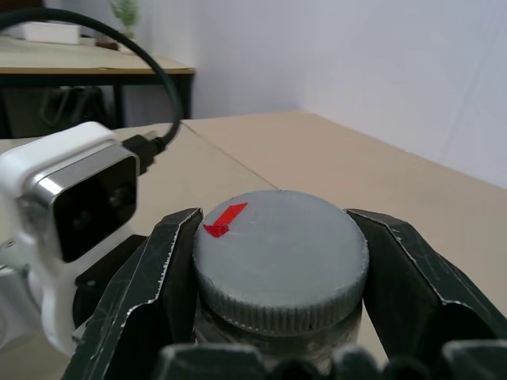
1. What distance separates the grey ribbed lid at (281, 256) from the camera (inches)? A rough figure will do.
I'd estimate 3 in.
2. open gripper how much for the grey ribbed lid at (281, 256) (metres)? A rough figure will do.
Close to 0.04 m.
